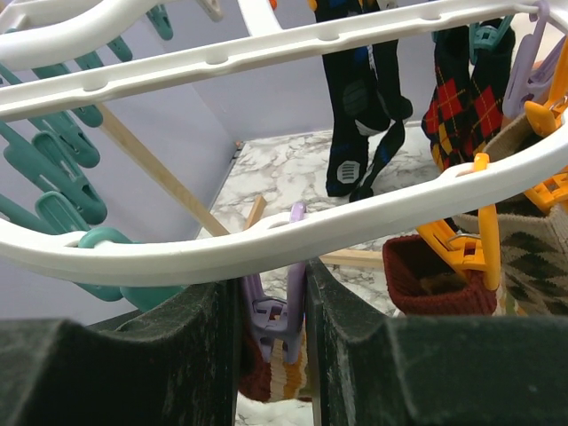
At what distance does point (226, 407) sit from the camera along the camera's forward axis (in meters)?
0.095

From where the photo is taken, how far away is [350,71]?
489 mm

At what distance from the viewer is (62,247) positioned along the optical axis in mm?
100

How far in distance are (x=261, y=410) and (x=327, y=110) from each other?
24.14 inches

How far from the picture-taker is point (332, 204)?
0.691m

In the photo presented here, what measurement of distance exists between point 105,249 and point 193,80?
118mm

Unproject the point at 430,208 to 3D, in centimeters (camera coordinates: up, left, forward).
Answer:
(0.2, -4.1, 9.9)

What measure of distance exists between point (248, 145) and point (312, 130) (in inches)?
7.43

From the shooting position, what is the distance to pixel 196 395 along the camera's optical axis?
0.220 ft

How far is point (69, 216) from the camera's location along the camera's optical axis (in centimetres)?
15.4

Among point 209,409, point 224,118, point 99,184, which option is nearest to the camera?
point 209,409

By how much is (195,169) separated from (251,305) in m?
0.782

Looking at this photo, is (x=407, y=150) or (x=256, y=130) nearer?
(x=407, y=150)

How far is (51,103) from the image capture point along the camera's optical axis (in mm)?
174

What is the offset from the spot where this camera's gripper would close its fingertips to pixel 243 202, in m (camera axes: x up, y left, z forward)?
(0.049, 0.094, 0.660)

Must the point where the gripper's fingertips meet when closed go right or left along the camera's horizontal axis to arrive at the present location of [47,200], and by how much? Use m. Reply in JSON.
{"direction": "left", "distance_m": 0.102}

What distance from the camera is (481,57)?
279 mm

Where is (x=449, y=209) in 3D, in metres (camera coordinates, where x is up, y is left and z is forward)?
(0.002, -0.047, 0.101)

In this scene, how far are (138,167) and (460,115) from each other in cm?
62.1

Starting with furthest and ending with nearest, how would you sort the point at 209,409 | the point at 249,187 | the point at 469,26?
the point at 249,187
the point at 469,26
the point at 209,409

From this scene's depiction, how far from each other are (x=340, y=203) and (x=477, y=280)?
1.703ft

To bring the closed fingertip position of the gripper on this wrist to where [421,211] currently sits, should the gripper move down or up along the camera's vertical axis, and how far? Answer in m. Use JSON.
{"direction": "up", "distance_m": 0.021}

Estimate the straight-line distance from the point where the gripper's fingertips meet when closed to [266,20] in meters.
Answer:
0.132

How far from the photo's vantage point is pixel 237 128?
0.937m

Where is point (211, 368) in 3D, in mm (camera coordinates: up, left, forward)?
(-35, 17, 79)

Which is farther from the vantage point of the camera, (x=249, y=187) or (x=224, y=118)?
(x=224, y=118)
